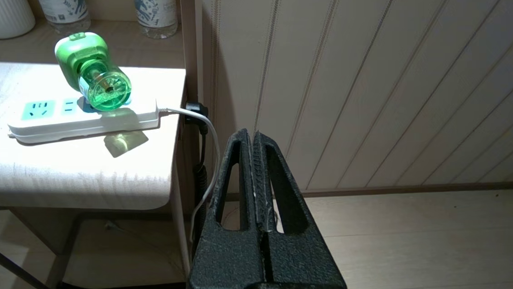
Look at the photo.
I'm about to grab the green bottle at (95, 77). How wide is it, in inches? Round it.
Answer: around 2 in
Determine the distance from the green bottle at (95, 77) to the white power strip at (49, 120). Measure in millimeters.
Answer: around 90 mm
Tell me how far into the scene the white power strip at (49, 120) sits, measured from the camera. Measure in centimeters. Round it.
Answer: around 33 cm
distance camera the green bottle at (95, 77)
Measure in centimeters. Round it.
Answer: around 29 cm
